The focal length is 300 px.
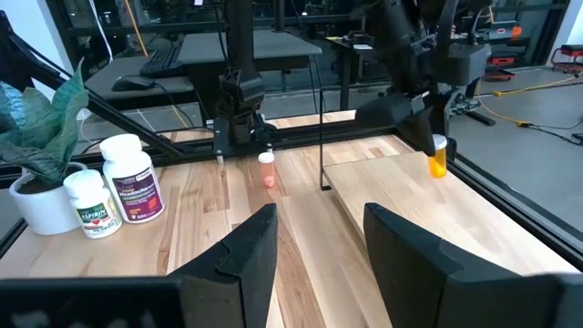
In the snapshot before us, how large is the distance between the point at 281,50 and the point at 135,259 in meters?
0.80

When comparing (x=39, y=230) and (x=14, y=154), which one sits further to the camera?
(x=39, y=230)

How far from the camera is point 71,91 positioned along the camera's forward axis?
1.385 ft

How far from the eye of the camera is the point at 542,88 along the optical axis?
365.9cm

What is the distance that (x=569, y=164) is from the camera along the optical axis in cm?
217.4

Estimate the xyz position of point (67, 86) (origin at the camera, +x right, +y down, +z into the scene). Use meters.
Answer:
(-0.336, -0.115, 0.426)

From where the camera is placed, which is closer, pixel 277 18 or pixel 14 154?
pixel 14 154

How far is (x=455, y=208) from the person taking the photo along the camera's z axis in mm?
407

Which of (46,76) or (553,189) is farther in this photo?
(553,189)

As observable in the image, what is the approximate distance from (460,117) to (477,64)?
9.993ft

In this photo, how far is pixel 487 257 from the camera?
333 mm

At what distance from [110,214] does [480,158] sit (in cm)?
251.3

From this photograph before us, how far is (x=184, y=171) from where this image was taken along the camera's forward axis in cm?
59.1

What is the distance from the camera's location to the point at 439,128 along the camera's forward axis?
40.4 cm

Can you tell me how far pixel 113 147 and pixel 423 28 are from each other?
0.44m

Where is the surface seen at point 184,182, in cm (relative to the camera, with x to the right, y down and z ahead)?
(-21.5, 3.4, 55.9)

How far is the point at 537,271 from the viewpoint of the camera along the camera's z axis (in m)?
0.32

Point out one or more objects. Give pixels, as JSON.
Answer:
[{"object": "small orange medicine bottle", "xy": [438, 157]}]
